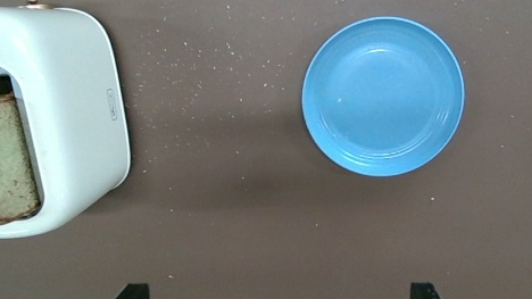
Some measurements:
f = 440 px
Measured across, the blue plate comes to 19.7 centimeters.
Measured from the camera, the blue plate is 55.4 centimeters away.
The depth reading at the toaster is 41.0 centimeters.
